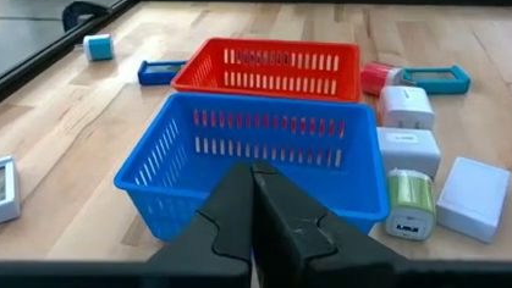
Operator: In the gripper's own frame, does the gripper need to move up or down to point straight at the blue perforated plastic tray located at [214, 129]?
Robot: down
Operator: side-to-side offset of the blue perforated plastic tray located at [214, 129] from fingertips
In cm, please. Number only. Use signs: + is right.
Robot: -1.0
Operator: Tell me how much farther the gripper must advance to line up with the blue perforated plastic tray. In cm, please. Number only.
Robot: 20.0
